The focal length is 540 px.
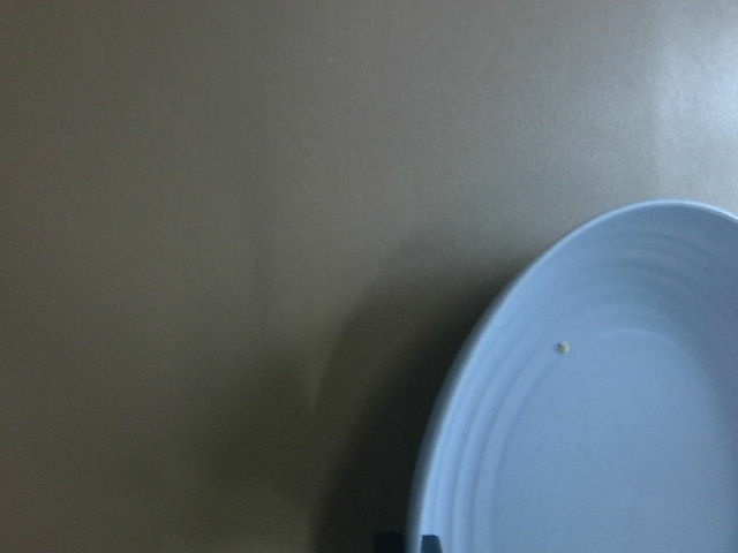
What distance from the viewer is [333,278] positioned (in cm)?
16.4

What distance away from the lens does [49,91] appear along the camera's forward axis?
0.441 ft

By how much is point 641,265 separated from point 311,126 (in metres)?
0.12

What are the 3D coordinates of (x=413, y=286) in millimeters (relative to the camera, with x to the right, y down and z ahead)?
(14, 2, 175)

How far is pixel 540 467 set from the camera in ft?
0.60

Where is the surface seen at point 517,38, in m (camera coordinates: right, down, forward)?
(0.054, -0.088, 0.196)

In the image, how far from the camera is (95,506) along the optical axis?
0.444ft

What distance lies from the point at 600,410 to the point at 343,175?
0.12 metres

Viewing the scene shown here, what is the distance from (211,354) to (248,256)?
1.15 inches

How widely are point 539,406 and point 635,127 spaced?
0.12 metres

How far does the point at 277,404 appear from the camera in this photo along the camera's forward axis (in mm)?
156

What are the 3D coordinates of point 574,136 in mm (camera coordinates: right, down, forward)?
(79, -55, 206)

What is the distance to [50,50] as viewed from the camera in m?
0.14

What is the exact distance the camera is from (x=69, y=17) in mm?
137

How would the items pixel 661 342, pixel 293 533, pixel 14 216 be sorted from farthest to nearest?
1. pixel 661 342
2. pixel 293 533
3. pixel 14 216

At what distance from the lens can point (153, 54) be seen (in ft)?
0.48

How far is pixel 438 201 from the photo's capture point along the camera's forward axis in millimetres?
180

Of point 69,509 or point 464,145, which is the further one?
point 464,145

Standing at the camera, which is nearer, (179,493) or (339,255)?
(179,493)

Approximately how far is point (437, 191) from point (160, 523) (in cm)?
12.8

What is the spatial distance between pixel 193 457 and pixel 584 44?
203 millimetres

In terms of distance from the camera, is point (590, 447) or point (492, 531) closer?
point (492, 531)

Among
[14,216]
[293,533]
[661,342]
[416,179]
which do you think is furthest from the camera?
[661,342]
